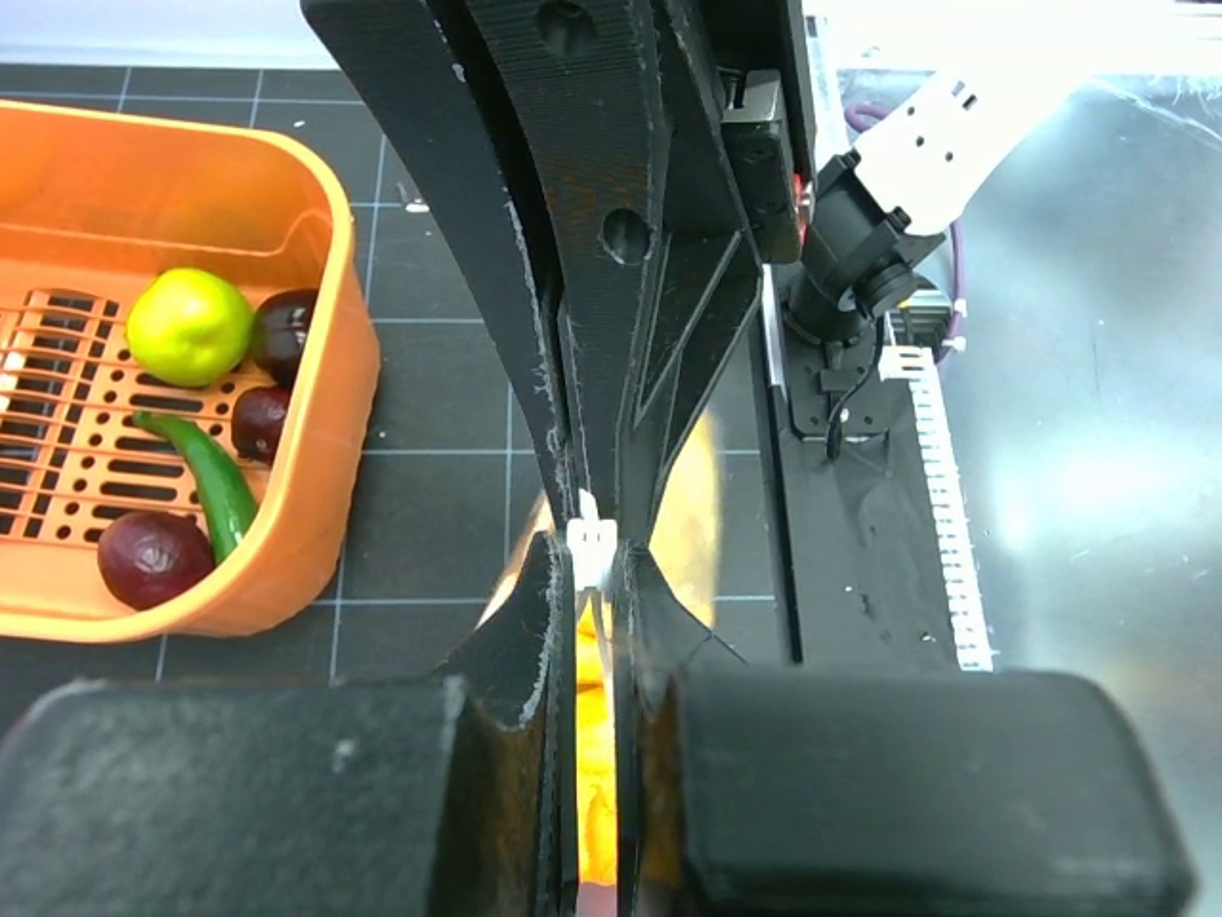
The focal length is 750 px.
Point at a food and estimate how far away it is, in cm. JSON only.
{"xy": [193, 319], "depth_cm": 45.0}
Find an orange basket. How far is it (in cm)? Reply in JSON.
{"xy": [111, 199], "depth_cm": 45.6}
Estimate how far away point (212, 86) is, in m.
0.612
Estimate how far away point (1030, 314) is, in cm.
58.7
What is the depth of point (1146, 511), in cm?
53.7
